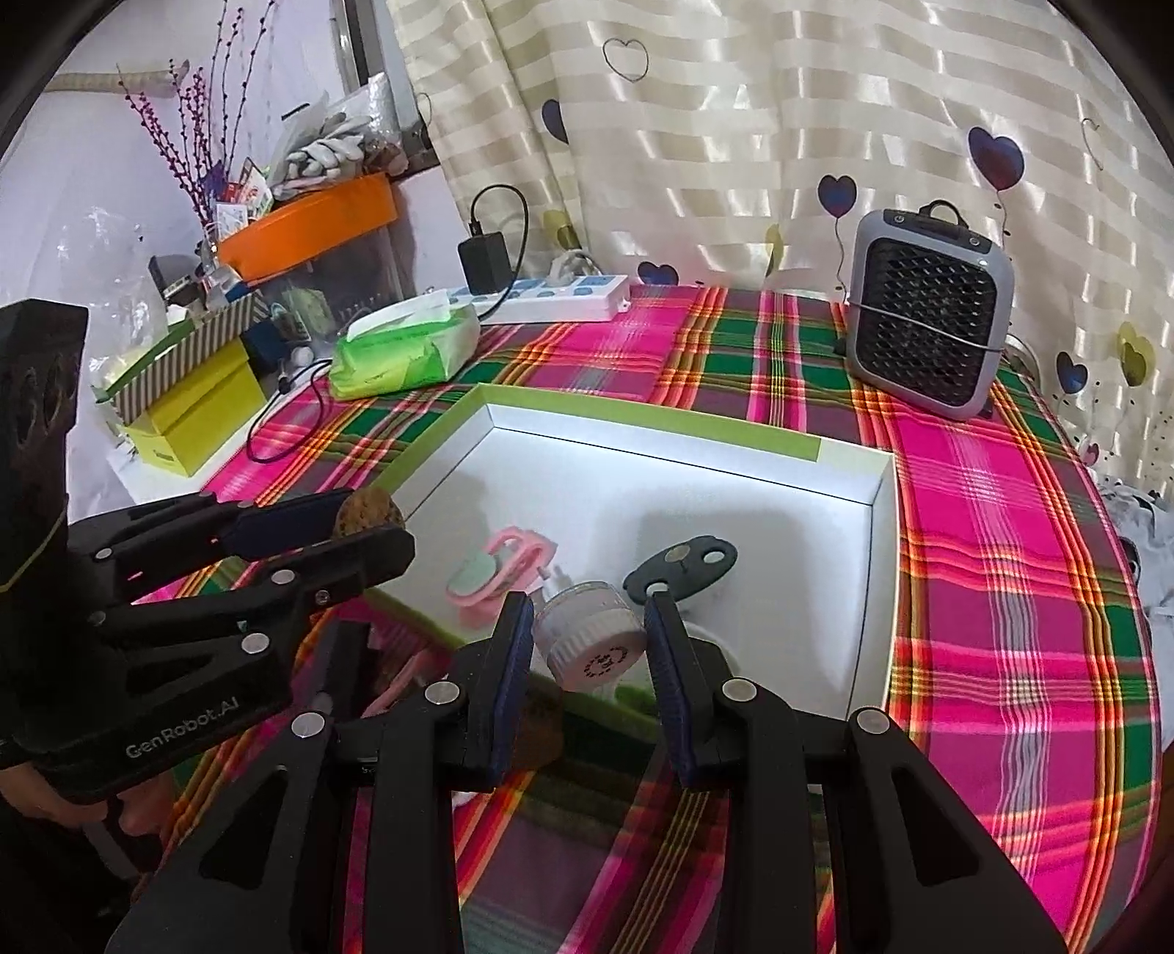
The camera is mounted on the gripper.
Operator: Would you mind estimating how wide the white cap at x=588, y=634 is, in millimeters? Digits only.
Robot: 25
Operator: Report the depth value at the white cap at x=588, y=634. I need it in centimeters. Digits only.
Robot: 11
